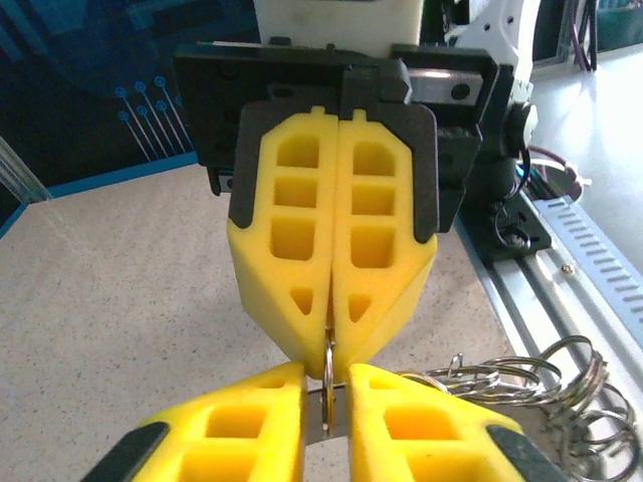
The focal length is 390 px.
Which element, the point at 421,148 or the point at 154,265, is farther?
the point at 154,265

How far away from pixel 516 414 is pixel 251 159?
0.269m

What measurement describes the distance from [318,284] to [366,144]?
0.039 metres

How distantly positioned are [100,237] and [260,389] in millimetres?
603

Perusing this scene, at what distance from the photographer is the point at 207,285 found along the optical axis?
0.456m

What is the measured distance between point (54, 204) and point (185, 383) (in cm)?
53.1

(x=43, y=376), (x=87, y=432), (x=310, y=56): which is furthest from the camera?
(x=43, y=376)

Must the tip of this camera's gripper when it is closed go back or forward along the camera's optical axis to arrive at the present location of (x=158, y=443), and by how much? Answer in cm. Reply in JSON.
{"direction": "back", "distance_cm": 3.4}

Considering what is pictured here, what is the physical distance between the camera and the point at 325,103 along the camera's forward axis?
0.110m

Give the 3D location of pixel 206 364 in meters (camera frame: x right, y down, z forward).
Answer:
(-0.111, 0.120, 0.378)

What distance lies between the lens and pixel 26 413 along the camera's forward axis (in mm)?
384

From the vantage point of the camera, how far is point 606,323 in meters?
0.313

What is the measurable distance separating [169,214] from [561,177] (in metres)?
0.525

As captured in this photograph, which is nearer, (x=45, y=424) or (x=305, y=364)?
(x=305, y=364)

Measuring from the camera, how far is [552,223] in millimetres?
401

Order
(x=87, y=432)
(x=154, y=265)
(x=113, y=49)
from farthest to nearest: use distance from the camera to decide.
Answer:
(x=113, y=49)
(x=154, y=265)
(x=87, y=432)

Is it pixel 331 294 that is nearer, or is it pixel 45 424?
pixel 331 294

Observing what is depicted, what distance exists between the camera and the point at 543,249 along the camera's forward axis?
380mm

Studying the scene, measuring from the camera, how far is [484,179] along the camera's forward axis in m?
0.399

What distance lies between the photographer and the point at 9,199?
0.740 meters

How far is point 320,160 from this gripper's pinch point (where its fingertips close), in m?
0.055

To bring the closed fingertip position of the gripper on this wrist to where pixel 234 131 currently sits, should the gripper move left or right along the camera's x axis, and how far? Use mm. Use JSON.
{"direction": "left", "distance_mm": 30}

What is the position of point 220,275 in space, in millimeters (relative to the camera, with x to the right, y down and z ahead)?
(-119, 42, 463)

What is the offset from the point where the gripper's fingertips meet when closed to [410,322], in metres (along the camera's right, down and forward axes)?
(0.080, 0.041, 0.264)

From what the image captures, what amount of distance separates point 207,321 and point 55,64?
531 millimetres

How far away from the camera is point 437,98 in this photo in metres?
0.130

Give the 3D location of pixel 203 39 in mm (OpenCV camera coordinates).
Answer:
(-188, -319, 617)
